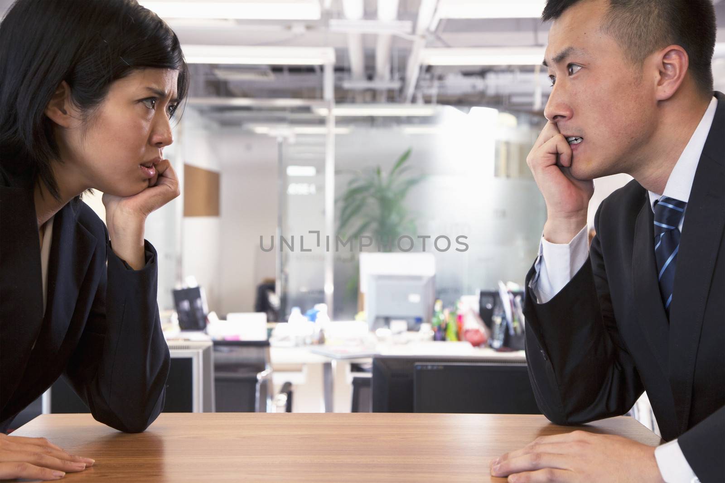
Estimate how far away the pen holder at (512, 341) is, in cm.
416.0
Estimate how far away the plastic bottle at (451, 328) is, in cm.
457.0
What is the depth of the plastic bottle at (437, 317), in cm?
458.2
